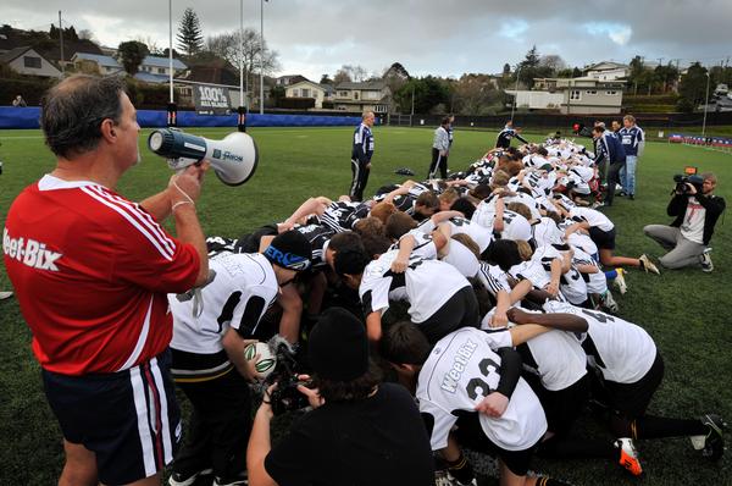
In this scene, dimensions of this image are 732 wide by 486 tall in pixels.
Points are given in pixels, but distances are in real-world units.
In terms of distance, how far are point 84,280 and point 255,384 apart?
1.76 m

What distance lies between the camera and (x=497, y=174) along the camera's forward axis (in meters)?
8.58

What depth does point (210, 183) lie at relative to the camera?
42.4 feet

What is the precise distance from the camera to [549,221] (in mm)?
6094

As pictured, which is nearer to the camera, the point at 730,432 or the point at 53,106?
the point at 53,106

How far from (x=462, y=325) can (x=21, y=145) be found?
20582mm

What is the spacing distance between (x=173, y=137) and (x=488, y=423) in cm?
226

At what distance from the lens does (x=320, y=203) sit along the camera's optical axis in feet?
19.3

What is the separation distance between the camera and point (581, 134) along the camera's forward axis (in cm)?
4066

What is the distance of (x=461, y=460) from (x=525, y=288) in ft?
5.22

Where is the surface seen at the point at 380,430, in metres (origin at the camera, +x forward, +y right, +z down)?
(1.78, 0.05, 0.71)

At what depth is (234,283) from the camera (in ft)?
9.05

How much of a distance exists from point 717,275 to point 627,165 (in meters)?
6.91

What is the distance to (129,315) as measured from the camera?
1791mm

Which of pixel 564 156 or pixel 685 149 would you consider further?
pixel 685 149

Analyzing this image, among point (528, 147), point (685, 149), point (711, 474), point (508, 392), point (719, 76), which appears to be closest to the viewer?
point (508, 392)

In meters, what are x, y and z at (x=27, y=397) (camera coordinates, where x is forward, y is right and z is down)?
(3.71, -2.66, 1.21)

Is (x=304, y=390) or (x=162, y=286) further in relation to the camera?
(x=304, y=390)

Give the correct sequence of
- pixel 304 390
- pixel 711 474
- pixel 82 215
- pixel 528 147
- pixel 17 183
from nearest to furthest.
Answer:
pixel 82 215, pixel 304 390, pixel 711 474, pixel 17 183, pixel 528 147

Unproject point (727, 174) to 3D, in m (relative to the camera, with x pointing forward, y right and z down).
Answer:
(19.89, 15.23, -2.90)

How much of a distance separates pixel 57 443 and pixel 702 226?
8.53 meters

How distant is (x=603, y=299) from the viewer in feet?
18.3

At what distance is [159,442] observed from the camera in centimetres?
195
